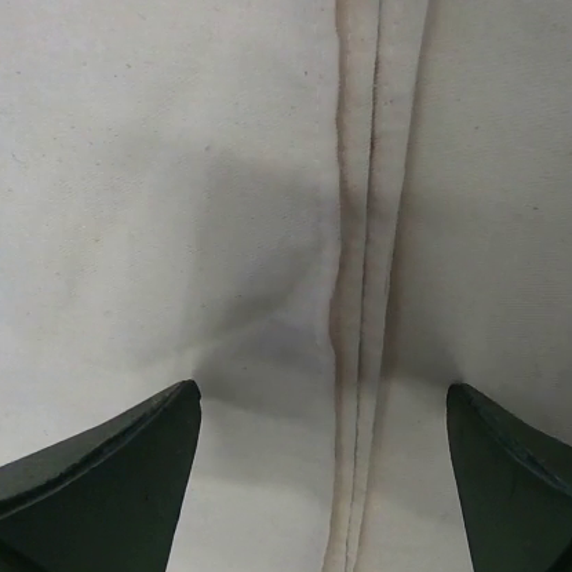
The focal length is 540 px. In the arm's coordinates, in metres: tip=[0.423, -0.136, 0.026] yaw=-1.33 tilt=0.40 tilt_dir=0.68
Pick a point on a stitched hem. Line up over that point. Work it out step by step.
Stitched hem: at (360, 339)
Where the gripper would land: (330, 379)
Gap right in the picture: about 0.008 m
Gap up in the picture: about 0.015 m
Picture right, in the arm's axes = (cos(yaw), sin(yaw)) = (cos(-1.33), sin(-1.33)) = (0.238, -0.971)
Picture up, in the arm's axes = (-sin(yaw), cos(yaw)) = (0.971, 0.238)
Move = gap right * picture right + gap up * picture up = 0.008 * (0.238, -0.971) + 0.015 * (0.971, 0.238) = (0.016, -0.004) m
New position = tip + move = (0.423, -0.136) + (0.016, -0.004) = (0.439, -0.140) m
Length of the move = sqrt(0.016^2 + (-0.004)^2) = 0.016 m
Lined up before moving (within 0.02 m)? 0.016 < 0.02, so yes
